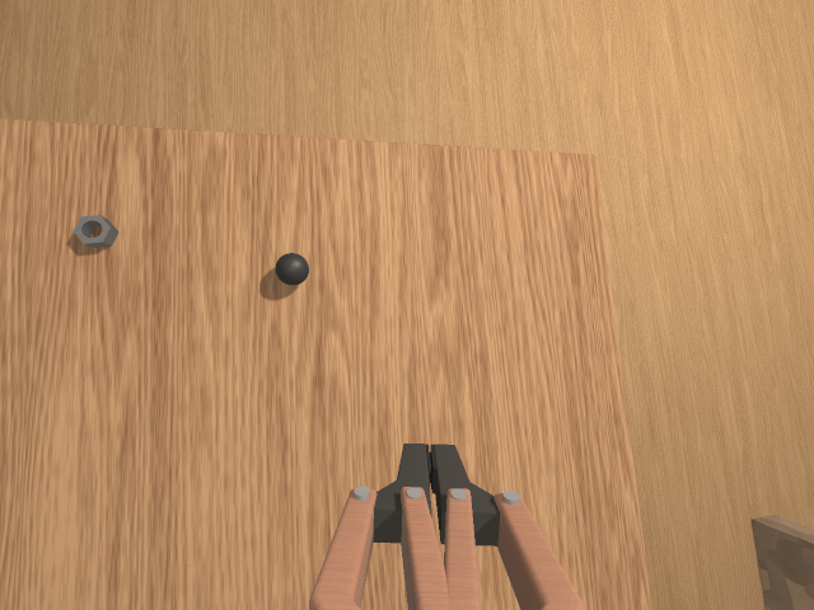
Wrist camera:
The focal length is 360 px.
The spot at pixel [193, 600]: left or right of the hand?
left
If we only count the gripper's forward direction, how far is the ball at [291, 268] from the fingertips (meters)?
0.296 m
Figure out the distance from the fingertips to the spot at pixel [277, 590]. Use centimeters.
41.7 cm
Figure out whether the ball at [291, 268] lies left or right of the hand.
left
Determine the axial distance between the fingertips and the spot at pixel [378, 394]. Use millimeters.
315 mm
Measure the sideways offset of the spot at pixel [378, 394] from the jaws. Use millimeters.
47 mm left
